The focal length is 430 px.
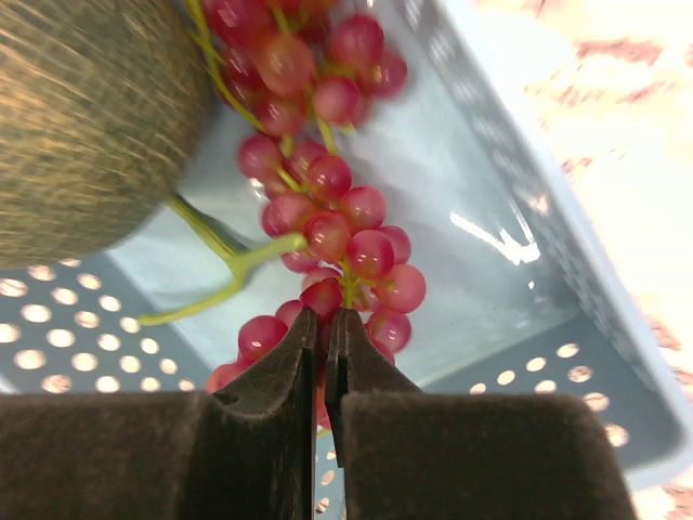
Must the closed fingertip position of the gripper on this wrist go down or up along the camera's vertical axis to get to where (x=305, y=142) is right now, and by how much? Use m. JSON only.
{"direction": "up", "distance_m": 0.070}

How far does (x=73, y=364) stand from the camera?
0.190 m

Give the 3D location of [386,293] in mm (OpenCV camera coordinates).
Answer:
(14, 11, 158)

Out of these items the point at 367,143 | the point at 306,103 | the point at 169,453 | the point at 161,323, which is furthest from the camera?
the point at 161,323

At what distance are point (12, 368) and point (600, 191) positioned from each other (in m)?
0.257

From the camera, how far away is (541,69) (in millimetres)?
170

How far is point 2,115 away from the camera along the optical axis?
0.320ft

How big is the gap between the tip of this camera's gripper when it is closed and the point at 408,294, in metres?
0.031

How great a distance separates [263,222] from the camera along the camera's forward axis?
182 mm

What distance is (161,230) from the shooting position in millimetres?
224

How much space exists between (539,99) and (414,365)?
0.143 m

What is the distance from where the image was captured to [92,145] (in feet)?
0.370

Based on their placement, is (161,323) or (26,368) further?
(161,323)

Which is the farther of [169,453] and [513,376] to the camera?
[513,376]

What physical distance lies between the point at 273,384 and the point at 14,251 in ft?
0.314

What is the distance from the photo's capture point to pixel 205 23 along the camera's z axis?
15.4 centimetres

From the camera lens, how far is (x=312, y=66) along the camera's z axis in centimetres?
15.7

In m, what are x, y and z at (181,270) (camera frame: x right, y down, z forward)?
(-0.091, 0.005, 0.232)

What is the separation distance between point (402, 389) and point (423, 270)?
0.446ft

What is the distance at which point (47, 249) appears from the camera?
128 mm

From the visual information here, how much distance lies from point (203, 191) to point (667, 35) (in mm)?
206

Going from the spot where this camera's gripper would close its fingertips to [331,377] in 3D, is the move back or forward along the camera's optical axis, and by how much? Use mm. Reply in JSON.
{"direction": "back", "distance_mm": 62}

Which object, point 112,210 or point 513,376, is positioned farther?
point 513,376

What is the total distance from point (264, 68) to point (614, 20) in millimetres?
133

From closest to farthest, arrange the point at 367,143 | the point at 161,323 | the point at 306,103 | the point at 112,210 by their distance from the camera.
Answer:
the point at 112,210
the point at 306,103
the point at 367,143
the point at 161,323

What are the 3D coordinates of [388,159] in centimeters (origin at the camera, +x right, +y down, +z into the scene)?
(1.8, -4.6, 19.3)

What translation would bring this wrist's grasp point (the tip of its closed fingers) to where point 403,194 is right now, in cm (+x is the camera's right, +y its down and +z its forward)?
(3.2, -4.9, 4.8)
